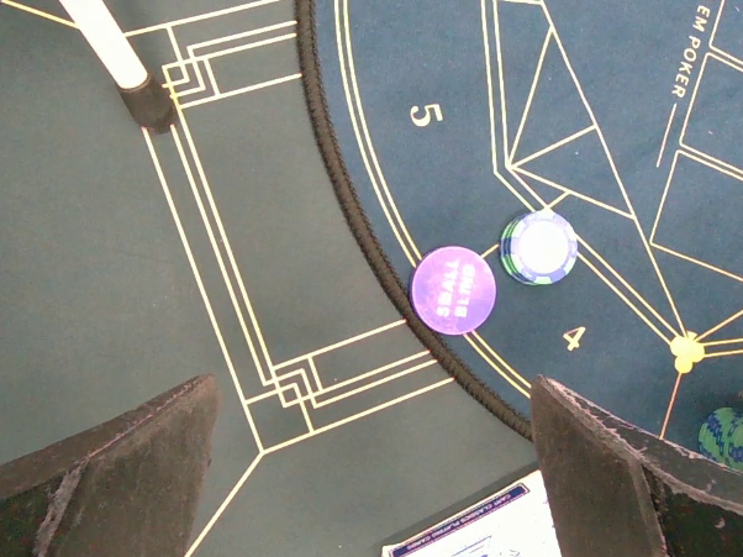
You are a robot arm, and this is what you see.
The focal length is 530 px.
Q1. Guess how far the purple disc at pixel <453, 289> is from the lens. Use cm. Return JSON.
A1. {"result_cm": 28.5}

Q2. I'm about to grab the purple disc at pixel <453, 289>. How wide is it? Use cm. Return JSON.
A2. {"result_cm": 4.7}

